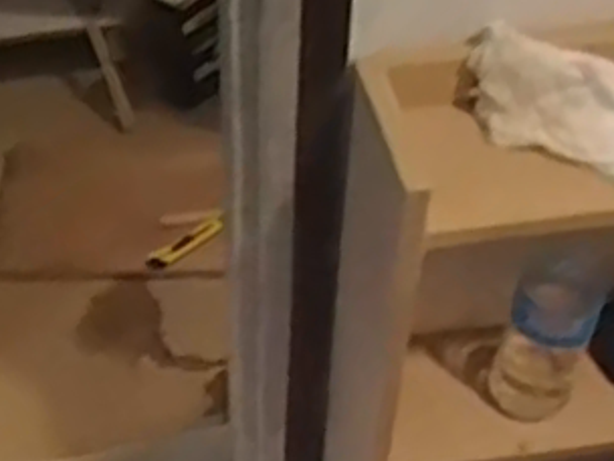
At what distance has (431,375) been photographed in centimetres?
121.1

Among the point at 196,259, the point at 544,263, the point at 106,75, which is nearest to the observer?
the point at 544,263

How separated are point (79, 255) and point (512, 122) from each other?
1.121 meters

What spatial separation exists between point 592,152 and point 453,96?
12.0cm

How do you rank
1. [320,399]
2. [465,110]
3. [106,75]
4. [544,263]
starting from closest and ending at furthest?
[465,110]
[544,263]
[320,399]
[106,75]

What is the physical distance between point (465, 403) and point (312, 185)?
1.042ft

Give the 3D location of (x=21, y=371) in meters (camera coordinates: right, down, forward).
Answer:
(-0.414, 0.204, 1.677)

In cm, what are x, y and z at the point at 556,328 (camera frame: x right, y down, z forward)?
(21.9, 8.7, 106.5)

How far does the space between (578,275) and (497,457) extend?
218 millimetres

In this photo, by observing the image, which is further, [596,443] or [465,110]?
[596,443]

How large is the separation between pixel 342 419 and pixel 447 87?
41.6 centimetres

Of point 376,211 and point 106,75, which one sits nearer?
point 376,211

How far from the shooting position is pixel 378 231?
107.7 centimetres

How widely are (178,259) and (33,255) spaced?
0.269 meters

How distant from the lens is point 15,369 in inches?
66.07

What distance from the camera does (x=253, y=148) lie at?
1029 mm

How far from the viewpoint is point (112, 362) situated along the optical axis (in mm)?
1723

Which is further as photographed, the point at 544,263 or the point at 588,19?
the point at 588,19

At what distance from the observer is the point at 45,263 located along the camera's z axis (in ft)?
6.427

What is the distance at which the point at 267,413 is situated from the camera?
1.316 m

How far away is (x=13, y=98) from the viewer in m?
2.048

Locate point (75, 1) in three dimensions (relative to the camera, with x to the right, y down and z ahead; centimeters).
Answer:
(-44.6, -44.3, 224.5)

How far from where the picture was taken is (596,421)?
47.39 inches
